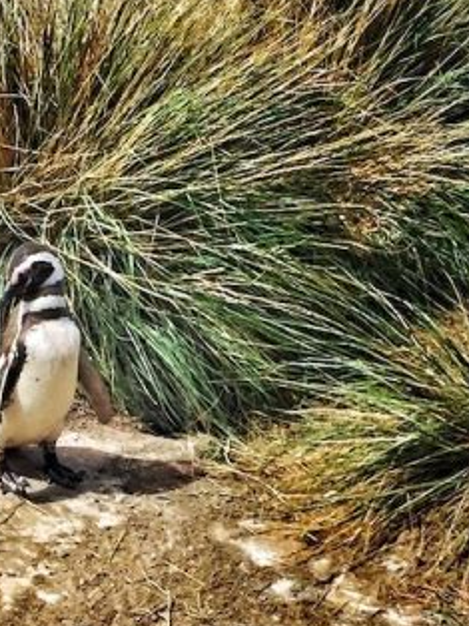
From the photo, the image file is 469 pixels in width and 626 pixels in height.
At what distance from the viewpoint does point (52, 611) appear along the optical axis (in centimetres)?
372

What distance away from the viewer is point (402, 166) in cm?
524

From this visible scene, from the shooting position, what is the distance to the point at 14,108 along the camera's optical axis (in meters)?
4.98

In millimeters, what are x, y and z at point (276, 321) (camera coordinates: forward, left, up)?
(4676, -121, -26)

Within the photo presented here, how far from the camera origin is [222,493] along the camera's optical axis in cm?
422

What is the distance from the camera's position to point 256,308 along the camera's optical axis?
4.69 meters

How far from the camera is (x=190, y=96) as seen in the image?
16.4 feet

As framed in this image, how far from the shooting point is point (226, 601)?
12.3 ft

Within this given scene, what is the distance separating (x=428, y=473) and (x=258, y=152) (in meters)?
1.46

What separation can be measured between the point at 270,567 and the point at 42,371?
75 cm

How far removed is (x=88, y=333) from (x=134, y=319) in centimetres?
15

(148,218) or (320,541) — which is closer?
(320,541)

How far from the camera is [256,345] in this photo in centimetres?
464

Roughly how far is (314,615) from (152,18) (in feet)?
7.56

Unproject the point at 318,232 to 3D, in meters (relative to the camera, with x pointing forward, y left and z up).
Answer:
(5.02, -0.26, 0.25)

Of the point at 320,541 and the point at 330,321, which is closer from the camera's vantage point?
the point at 320,541

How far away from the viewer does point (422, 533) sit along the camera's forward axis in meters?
3.87

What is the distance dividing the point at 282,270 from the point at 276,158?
42cm

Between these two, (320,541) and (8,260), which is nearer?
(320,541)

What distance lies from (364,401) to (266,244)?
0.75m

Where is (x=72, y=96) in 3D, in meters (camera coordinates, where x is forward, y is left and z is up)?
(5.03, 0.50, 0.66)
